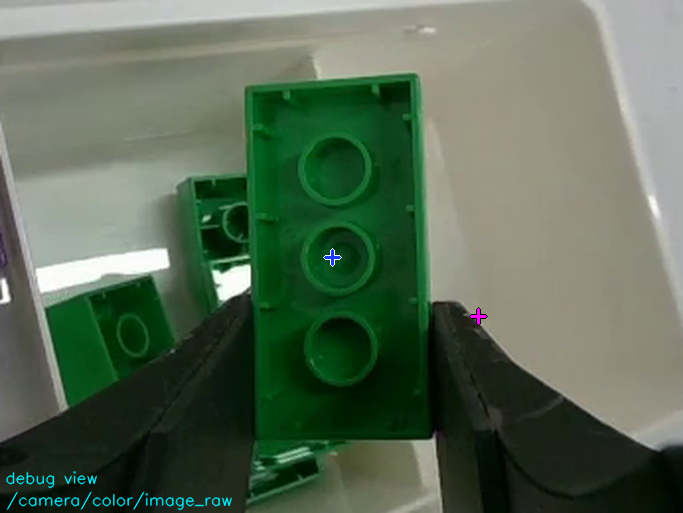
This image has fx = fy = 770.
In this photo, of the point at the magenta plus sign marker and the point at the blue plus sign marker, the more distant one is the point at the magenta plus sign marker.
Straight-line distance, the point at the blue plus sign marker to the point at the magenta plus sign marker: 178 mm.
